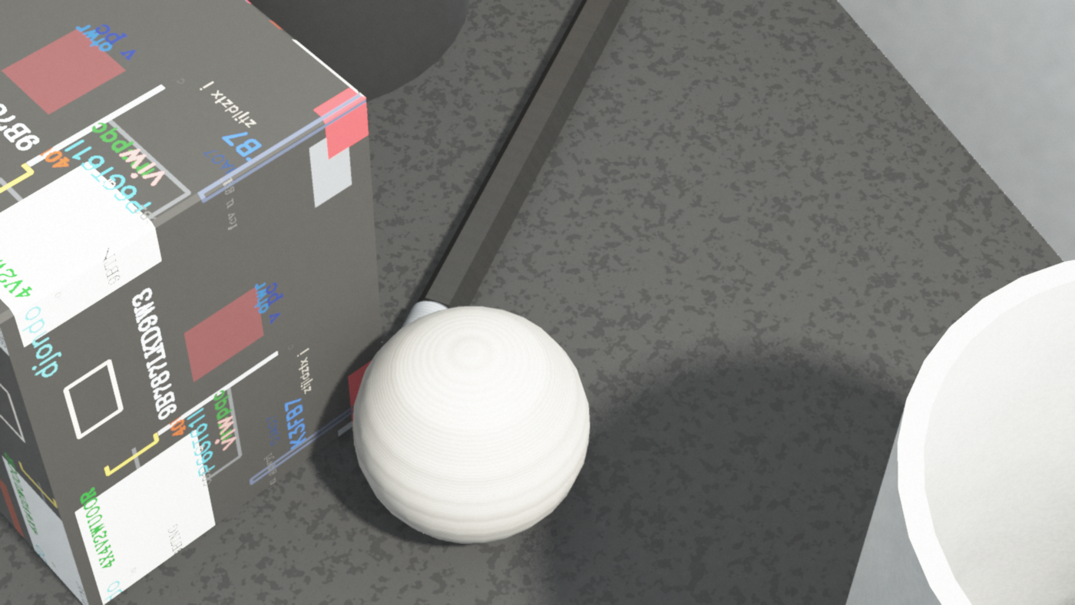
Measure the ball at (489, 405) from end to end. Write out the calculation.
Physical span: about 3.9 cm
Edges: (387, 508), (554, 341)
Apparent span = sqrt((554 - 387)^2 + (508 - 341)^2) = 236 px
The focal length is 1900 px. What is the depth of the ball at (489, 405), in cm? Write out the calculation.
Distance from the camera = focal length * physical span / apparent span = 1900 * 3.9 / 236 = 31.4 cm
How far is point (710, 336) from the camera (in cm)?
35.8
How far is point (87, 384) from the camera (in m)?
0.278
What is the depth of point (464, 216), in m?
0.369
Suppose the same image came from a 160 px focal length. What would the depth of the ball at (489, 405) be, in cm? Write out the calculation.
Distance from the camera = focal length * physical span / apparent span = 160 * 3.9 / 236 = 2.6 cm
